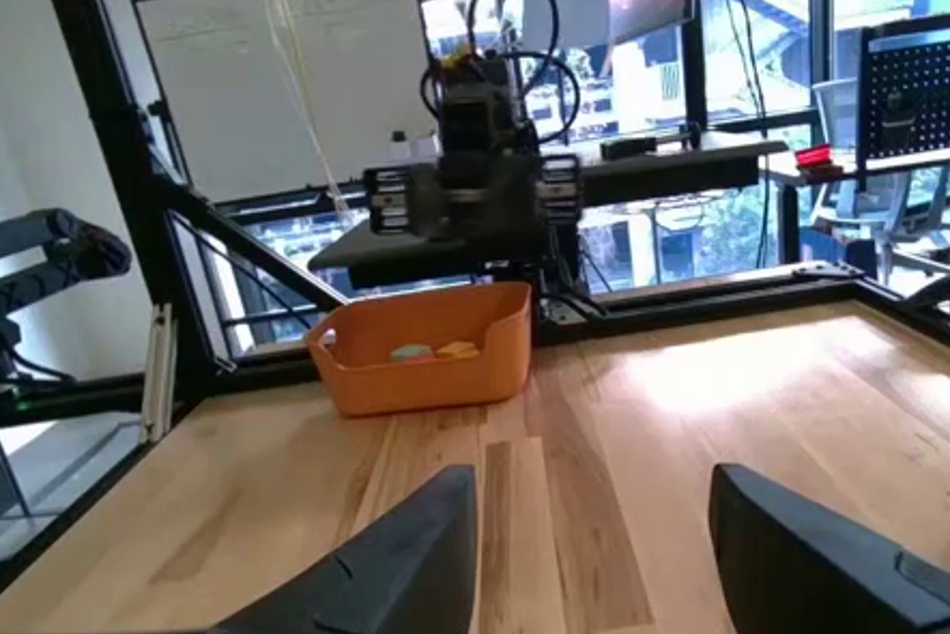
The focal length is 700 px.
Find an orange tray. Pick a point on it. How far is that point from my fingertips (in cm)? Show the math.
Where the fingertips would meet: pixel (605, 493), depth ≈ 10.9 cm
Orange tray: pixel (387, 394), depth ≈ 62.6 cm
Ahead = object depth - fingertip depth = 62.6 - 10.9 = 51.7 cm
Right of the fingertips ≈ -14.4 cm
Down from the fingertips ≈ 0.0 cm
Total distance = sqrt(ahead^2 + right^2 + down^2) = sqrt(51.7^2 + (-14.4)^2 + 0.0^2) = 53.7 cm
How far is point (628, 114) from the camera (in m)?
3.421
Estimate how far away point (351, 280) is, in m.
1.151
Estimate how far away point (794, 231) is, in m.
2.551
